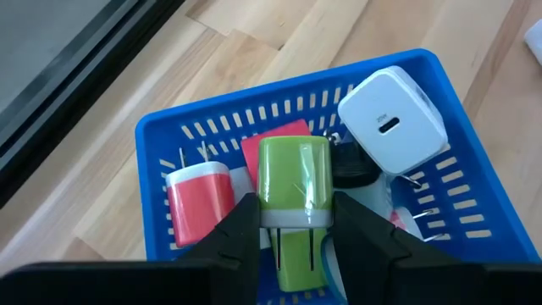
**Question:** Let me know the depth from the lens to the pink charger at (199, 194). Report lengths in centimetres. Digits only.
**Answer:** 11.9

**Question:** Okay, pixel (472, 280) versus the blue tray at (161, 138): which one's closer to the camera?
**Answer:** pixel (472, 280)

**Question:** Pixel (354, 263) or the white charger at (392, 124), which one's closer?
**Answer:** pixel (354, 263)

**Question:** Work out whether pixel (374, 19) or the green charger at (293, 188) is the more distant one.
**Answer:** pixel (374, 19)

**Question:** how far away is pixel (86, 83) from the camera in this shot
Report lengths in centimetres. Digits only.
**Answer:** 19.3

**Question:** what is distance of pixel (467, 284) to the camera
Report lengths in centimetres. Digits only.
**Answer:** 4.0

